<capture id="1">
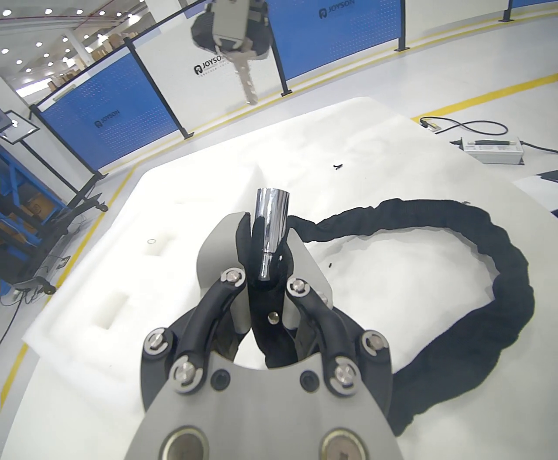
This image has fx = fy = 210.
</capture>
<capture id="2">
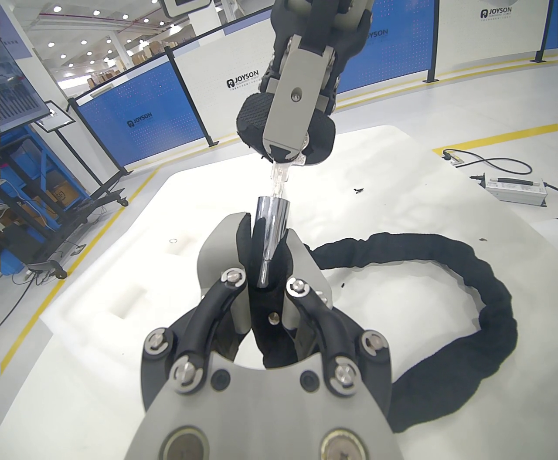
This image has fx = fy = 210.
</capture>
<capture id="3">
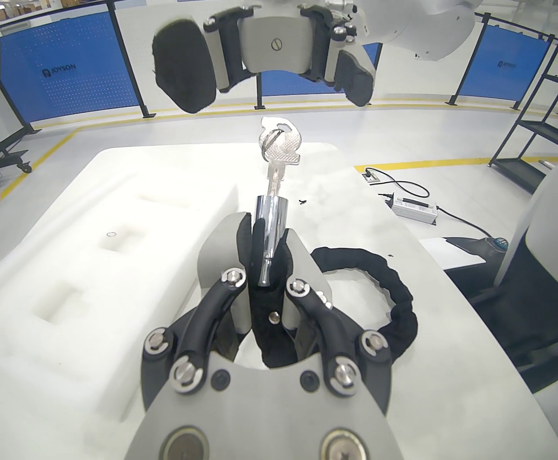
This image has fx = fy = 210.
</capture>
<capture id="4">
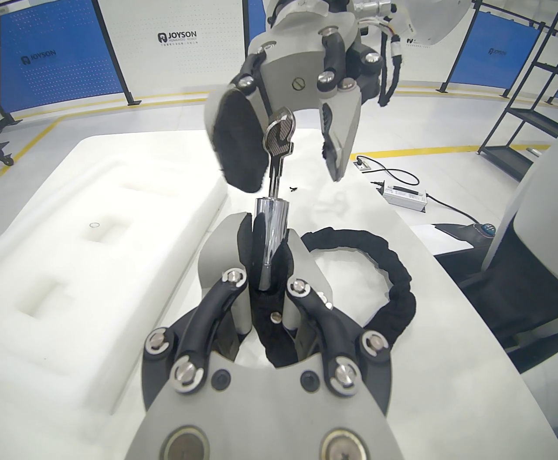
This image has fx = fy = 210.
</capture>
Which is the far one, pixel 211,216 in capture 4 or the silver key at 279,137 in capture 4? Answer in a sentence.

It's pixel 211,216 in capture 4.

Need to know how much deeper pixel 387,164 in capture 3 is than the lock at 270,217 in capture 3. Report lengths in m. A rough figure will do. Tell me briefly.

Around 1.69 meters, I think.

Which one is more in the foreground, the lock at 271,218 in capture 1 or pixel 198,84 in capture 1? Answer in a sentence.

That's the lock at 271,218 in capture 1.

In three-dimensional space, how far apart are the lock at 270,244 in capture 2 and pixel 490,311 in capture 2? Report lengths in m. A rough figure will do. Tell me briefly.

Around 0.19 meters.

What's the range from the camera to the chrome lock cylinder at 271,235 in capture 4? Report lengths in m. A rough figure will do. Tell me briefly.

Maybe 0.11 meters.

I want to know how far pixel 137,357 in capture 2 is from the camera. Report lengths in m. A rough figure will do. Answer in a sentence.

The camera is 0.17 meters from pixel 137,357 in capture 2.

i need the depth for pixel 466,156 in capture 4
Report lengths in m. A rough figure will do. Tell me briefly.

1.79 meters, roughly.

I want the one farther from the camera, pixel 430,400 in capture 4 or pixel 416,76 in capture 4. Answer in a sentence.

Pixel 416,76 in capture 4 sits farther back.

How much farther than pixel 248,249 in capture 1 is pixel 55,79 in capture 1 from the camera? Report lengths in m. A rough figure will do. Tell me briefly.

Something like 2.46 meters.

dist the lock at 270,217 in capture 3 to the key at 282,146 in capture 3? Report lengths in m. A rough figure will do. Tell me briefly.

roughly 0.04 meters

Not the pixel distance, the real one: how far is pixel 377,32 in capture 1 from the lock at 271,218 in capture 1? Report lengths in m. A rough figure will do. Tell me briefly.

About 3.49 meters, straight-line.

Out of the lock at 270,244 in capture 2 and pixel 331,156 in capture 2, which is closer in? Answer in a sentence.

The lock at 270,244 in capture 2 is closest.

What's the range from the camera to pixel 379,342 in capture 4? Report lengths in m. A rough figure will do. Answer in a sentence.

I'd say 0.07 meters.

